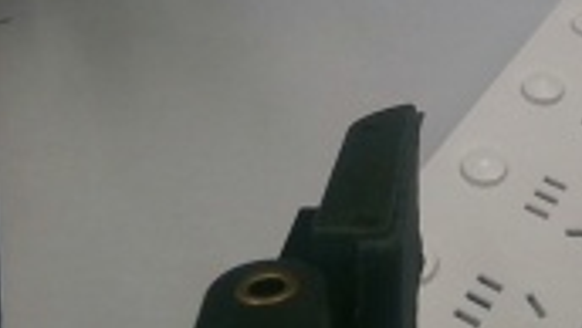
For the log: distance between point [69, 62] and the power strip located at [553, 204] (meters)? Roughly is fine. 0.22
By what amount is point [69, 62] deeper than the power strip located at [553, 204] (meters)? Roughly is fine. 0.12
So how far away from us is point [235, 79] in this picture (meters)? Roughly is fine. 0.32
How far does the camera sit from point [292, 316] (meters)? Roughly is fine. 0.07
